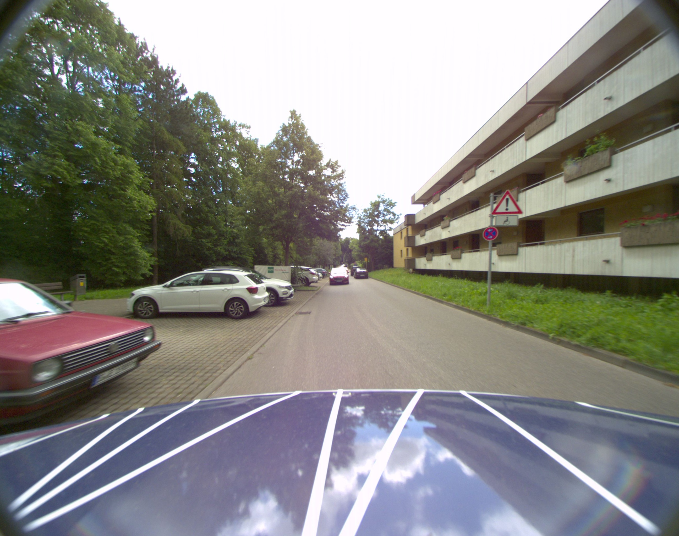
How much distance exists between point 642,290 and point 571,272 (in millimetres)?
1960

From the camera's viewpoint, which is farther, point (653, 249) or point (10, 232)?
point (10, 232)

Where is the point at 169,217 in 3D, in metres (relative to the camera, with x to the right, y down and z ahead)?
(-14.07, -4.35, 19.63)

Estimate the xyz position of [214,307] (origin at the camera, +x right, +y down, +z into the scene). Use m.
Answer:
(-3.71, 1.07, 6.98)

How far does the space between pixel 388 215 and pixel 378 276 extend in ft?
78.1

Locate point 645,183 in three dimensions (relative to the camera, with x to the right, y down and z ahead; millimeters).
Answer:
(8953, -2567, 6997)

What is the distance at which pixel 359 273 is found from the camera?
31585 millimetres

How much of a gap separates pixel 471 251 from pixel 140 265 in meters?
24.2

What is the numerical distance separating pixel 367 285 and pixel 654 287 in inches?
593

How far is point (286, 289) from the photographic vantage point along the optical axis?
9.72 meters

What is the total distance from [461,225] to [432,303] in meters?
10.2

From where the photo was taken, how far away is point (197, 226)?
23.6 meters

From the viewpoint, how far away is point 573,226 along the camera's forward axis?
10.8m

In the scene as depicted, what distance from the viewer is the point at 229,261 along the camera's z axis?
25811 millimetres

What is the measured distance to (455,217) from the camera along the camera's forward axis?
2210cm

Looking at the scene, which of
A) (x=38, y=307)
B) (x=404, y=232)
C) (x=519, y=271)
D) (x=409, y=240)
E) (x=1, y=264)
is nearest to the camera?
(x=38, y=307)

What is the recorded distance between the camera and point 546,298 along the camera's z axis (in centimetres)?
864

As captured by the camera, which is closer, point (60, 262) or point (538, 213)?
point (538, 213)

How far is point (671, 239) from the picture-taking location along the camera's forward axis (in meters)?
6.42

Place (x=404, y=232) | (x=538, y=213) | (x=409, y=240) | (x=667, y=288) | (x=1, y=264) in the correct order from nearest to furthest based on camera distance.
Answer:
(x=667, y=288) < (x=538, y=213) < (x=1, y=264) < (x=409, y=240) < (x=404, y=232)

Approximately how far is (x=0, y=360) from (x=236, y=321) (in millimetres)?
4904

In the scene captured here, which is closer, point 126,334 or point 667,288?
point 126,334

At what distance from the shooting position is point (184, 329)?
6458mm
